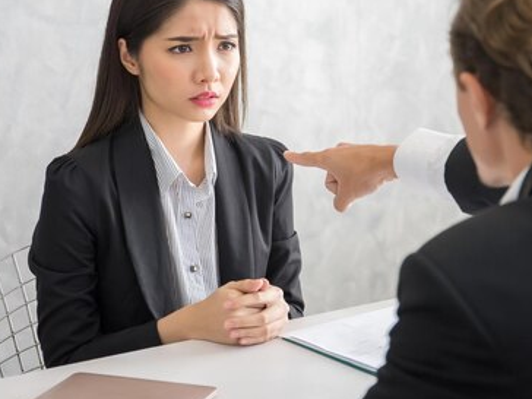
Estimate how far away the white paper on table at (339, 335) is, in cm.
173.8
